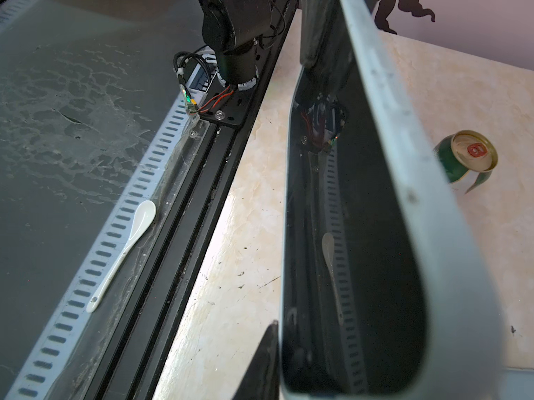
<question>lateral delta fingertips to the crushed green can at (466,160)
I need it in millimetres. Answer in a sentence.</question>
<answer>Lining my fingers up with the crushed green can at (466,160) takes a sideways move of 187mm to the right.</answer>
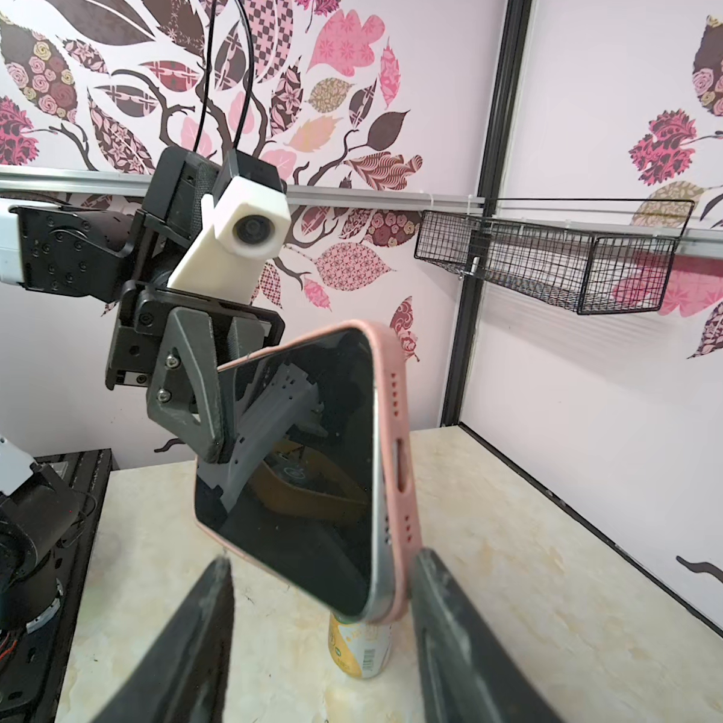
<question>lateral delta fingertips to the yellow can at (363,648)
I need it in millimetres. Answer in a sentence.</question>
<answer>Lining my fingers up with the yellow can at (363,648) takes a sideways move of 44mm to the right.</answer>
